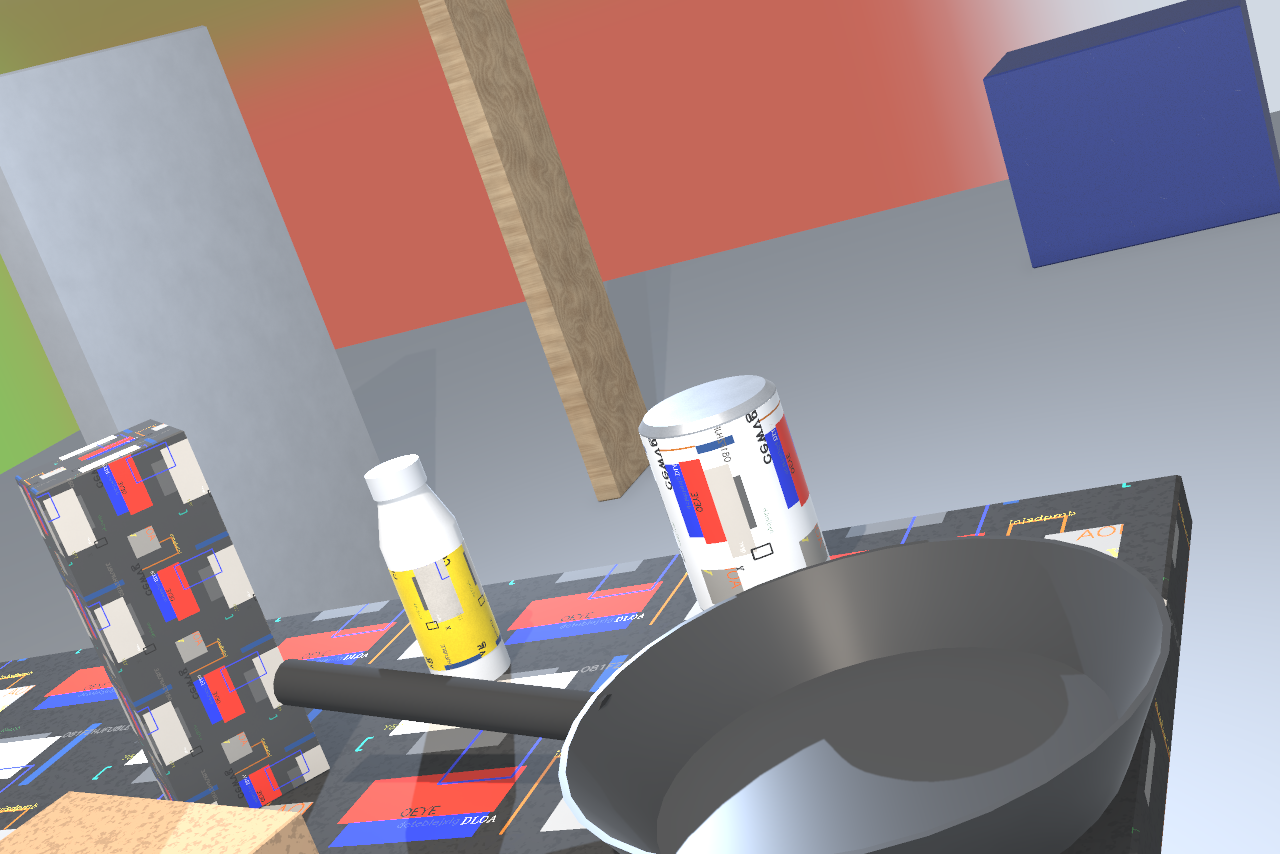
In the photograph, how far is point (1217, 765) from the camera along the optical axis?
5.350 ft

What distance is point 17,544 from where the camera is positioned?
182.80 inches

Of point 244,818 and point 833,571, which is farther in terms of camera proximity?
point 833,571

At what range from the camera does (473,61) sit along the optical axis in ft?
9.617

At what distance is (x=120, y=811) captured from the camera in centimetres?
64.1

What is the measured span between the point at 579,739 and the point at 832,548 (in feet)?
0.848

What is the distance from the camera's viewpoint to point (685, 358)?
410.2 cm

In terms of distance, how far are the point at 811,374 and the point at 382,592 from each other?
1231mm

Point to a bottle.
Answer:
[435,574]

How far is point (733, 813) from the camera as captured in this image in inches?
23.84

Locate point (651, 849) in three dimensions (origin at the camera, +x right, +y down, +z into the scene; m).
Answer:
(0.004, 0.163, 0.591)

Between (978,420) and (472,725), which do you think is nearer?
(472,725)

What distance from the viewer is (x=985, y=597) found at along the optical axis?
0.669 m

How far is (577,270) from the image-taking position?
10.369 feet

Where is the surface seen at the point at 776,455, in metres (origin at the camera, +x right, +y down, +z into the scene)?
(0.068, 0.014, 0.766)

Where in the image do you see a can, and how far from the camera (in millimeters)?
(732,486), 759 millimeters

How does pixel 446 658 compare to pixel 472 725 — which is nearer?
pixel 472 725

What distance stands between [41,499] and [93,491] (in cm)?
2.3

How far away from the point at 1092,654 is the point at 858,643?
114 mm
